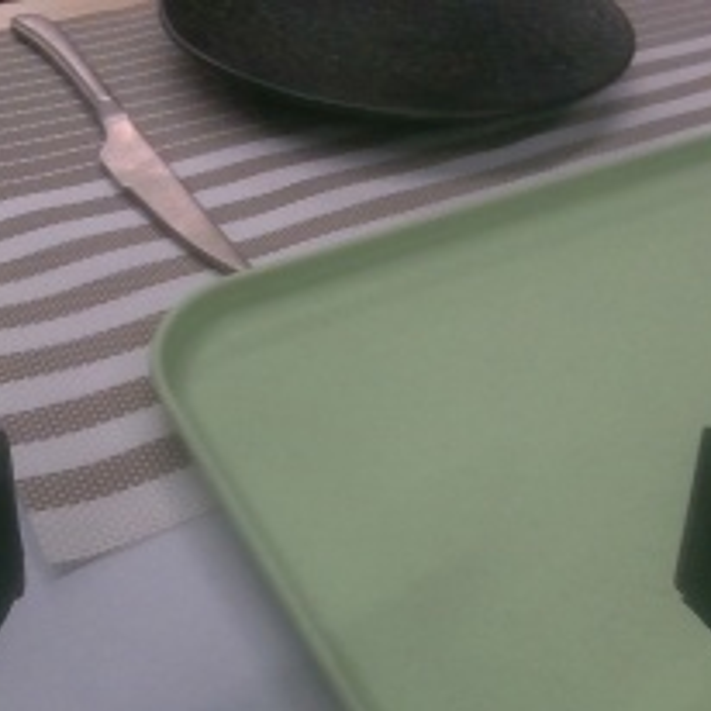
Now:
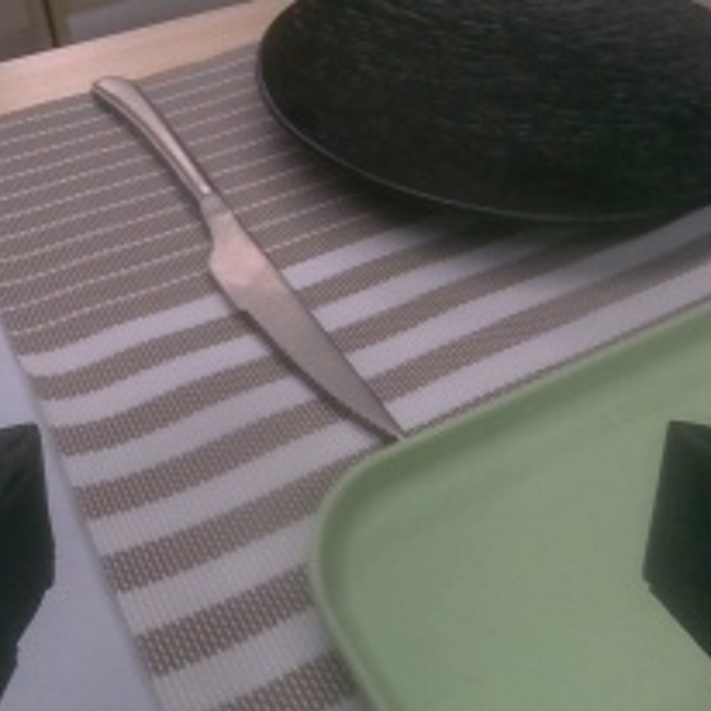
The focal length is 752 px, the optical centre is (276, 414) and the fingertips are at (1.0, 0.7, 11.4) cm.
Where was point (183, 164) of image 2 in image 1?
[86, 79]
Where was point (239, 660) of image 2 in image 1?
[86, 439]
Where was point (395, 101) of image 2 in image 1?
[286, 39]
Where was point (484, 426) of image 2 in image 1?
[330, 267]
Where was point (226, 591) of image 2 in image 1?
[83, 390]
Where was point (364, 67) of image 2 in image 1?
[263, 12]
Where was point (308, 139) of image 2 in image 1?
[201, 53]
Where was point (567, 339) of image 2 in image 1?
[421, 218]
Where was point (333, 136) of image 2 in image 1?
[225, 55]
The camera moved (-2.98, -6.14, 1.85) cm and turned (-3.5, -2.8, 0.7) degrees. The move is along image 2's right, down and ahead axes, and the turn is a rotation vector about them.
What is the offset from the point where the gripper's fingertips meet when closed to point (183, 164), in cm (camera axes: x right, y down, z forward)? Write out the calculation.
Match in image 1: (86, 79)
Lens distortion: small
Without the rotation = (86, 79) rotated by (3.5, 2.8, -0.7) degrees = (115, 29)
Parallax in y = 29 - 164 = -135 px
Pixels from centre = 29 - 414 = -385 px
Depth = (focal length * move down - pixels from centre * move ahead) / parallax = (752 * (-6.14) - (-385) * 1.85) / (-135) = (-4617.28 - (-712.25)) / (-135) = -3905.03 / (-135) = 28.9 cm
Right of the camera = (x - centre x) * depth / focal length = (183 - 276) * 28.9 / 752 = -3.6 cm
Down from the camera = (y - centre y) * depth / focal length = (164 - 414) * 28.9 / 752 = -9.6 cm
Offset = (right, down, depth) - fingertips = (-3.6, -9.6, 28.9) - (1.0, 0.7, 11.4) = (-4.6, -10.3, 17.5) cm
Between the fingers? no
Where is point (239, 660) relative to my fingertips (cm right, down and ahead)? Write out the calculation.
Match in image 1: (86, 439)
Lens distortion: small
Without the rotation = (86, 439) rotated by (3.5, 2.8, -0.7) degrees = (125, 395)
Parallax in y = 395 - 660 = -265 px
Pixels from centre = 395 - 414 = -19 px
Depth = (focal length * move down - pixels from centre * move ahead) / parallax = (752 * (-6.14) - (-19) * 1.85) / (-265) = (-4617.28 - (-35.15)) / (-265) = -4582.13 / (-265) = 17.3 cm
Right of the camera = (x - centre x) * depth / focal length = (239 - 276) * 17.3 / 752 = -0.9 cm
Down from the camera = (y - centre y) * depth / focal length = (660 - 414) * 17.3 / 752 = 5.7 cm
Offset = (right, down, depth) - fingertips = (-0.9, 5.7, 17.3) - (1.0, 0.7, 11.4) = (-1.9, 5.0, 5.9) cm
Between the fingers? no
